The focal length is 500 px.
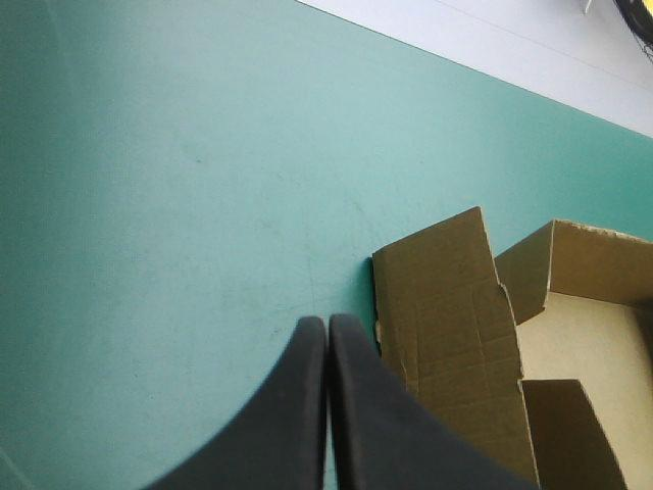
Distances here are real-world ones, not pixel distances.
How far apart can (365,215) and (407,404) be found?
375 mm

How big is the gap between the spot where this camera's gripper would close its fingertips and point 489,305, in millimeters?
219

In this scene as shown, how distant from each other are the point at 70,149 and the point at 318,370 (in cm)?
32.2

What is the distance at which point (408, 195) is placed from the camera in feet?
1.62

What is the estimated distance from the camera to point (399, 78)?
23.30 inches

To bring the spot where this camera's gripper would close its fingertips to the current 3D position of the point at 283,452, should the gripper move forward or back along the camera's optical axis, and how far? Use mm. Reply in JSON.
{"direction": "back", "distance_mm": 54}

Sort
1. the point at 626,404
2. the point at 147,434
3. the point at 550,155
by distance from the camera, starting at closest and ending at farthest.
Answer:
the point at 147,434
the point at 626,404
the point at 550,155

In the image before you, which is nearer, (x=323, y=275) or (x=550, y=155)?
(x=323, y=275)

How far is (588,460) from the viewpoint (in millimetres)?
317

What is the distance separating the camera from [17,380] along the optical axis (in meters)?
0.27

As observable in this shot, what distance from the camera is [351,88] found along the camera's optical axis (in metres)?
0.54

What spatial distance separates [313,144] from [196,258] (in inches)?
6.70

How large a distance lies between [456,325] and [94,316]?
0.736ft

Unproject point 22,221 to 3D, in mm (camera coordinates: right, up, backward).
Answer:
(-183, -1, -312)

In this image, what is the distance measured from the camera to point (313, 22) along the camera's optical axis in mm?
568

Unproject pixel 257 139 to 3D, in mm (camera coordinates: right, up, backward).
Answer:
(-56, 70, -439)

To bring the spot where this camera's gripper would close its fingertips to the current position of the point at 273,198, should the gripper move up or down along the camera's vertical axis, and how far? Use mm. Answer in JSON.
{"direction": "up", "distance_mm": 49}

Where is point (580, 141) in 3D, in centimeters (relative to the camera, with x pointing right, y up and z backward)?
(36.3, 11.1, -71.8)

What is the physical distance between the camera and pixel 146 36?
0.44m

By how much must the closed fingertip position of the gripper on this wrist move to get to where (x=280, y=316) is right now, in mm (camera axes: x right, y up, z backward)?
(-32, -38, -241)

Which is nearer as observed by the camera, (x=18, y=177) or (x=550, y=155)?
(x=18, y=177)

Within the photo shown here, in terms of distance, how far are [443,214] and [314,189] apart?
0.14 meters

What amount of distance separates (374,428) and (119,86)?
0.39m

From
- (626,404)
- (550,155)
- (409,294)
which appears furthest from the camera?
(550,155)

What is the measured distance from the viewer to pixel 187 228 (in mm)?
362

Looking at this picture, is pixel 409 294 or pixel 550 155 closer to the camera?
pixel 409 294

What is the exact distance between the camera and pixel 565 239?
423 mm
